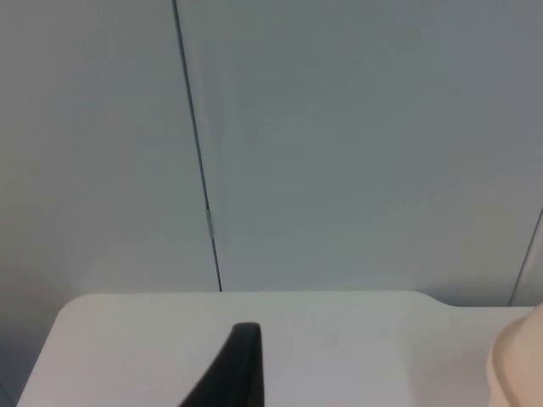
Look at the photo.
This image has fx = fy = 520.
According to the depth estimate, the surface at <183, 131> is 57 centimetres from the camera.
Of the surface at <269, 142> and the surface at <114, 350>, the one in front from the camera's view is the surface at <269, 142>.
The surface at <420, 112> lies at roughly 55 centimetres from the camera.
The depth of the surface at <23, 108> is 55 centimetres.
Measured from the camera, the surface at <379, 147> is 57 centimetres away.
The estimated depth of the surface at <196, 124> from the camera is 56 centimetres.
